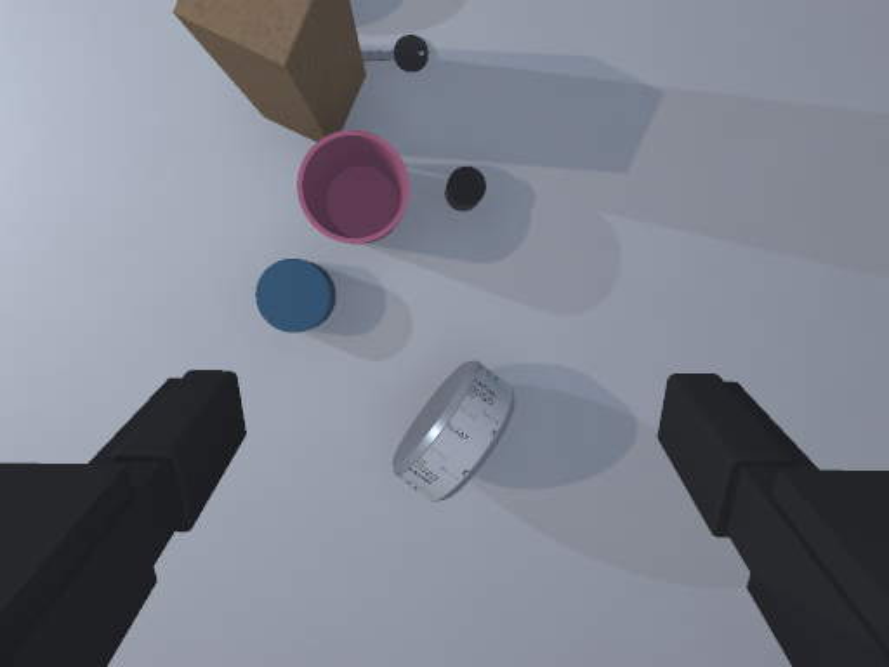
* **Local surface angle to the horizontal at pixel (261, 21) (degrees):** 0°
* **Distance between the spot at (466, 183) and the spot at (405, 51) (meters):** 0.099m
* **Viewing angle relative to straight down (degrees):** 5°
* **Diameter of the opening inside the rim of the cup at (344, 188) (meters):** 0.056m
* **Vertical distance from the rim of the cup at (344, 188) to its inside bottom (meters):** 0.058m
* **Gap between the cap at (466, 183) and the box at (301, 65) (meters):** 0.077m
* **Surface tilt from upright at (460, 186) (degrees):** 89°
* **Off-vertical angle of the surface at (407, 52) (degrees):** 90°
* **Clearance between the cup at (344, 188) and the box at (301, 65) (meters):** 0.008m
